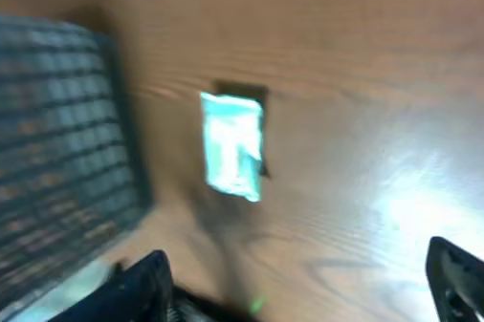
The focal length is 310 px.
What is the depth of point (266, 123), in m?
0.357
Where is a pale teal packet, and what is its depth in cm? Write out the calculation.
Pixel: (231, 113)
Opposite edges: (229, 193), (231, 95)
Size in the image = √((231 − 229)² + (193 − 95)²) = 98 px
Physical size ≈ 11.5 cm
Distance = focal length × physical size ÷ size in the image = 310 × 11.5 ÷ 98 = 36.4 cm
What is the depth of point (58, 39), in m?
0.384
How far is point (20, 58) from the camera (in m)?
0.353
